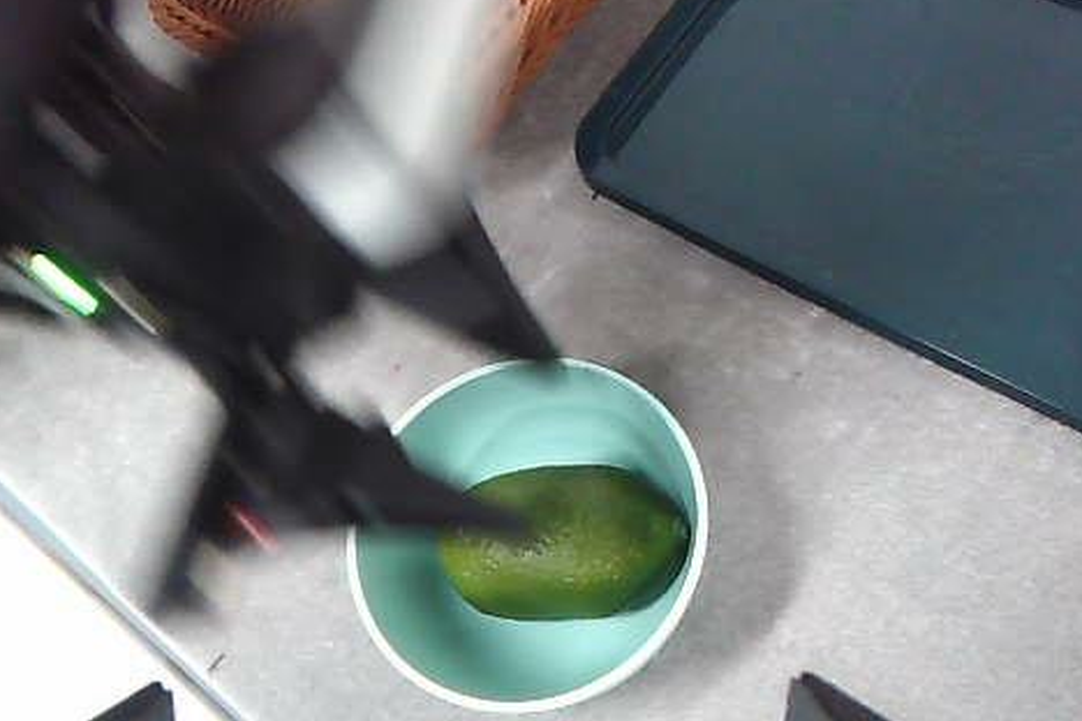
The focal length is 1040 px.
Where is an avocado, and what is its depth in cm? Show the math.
Location: (604, 551)
Opposite edges: (564, 467), (564, 618)
Size in pixels = 618 - 467 = 151 px
Actual size ~ 5.0 cm
Depth = focal length * actual size / size in pixels = 1040 * 5.0 / 151 = 34.4 cm
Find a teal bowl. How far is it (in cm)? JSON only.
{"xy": [512, 417], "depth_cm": 37.6}
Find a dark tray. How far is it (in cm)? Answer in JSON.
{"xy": [937, 130], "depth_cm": 39.7}
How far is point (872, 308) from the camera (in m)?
0.378
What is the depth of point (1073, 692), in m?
0.317
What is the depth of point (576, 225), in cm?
43.6
